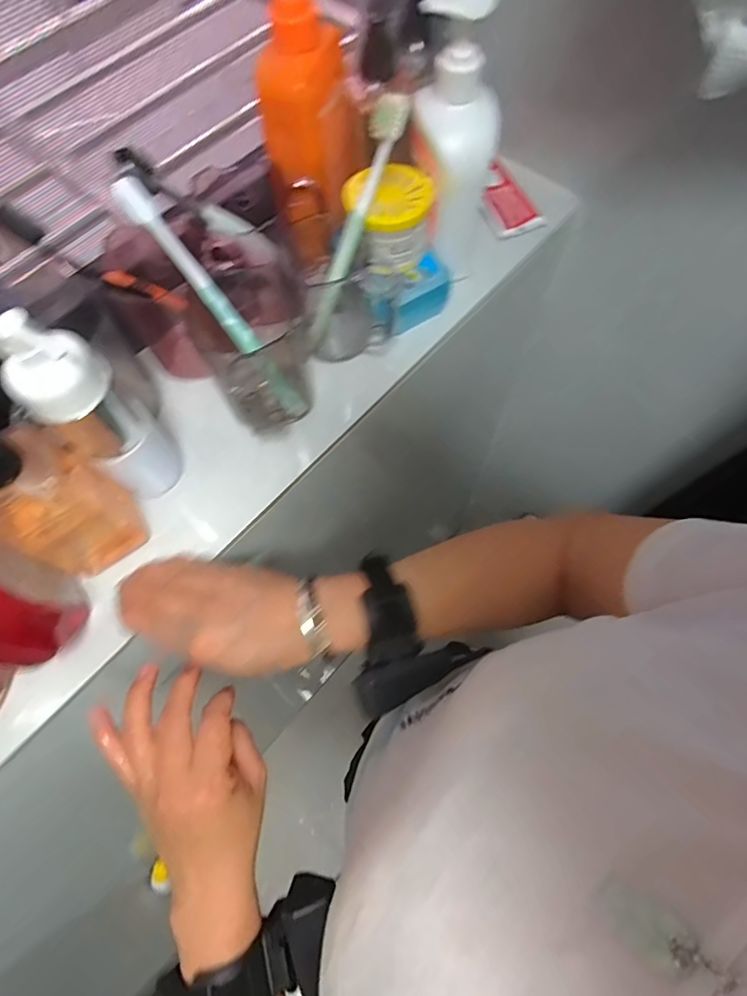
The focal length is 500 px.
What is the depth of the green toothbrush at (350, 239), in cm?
37.6
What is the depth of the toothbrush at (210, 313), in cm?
35.9
